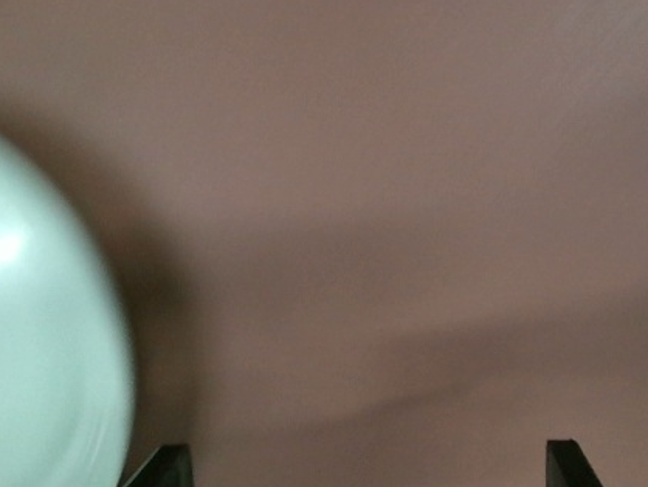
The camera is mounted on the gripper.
Input: sideways move needed to align with the mint green plate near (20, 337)?
A. right: 0.139 meters B. left: 0.139 meters
Output: B
Input: how much further forward from fingertips to the mint green plate
A. 0.046 meters B. 0.105 meters C. 0.069 meters D. 0.159 meters
Output: C
Input: Where is the mint green plate vertically relative to where my hand is pointing, in the wrist camera image?
Output: up: 0.011 meters
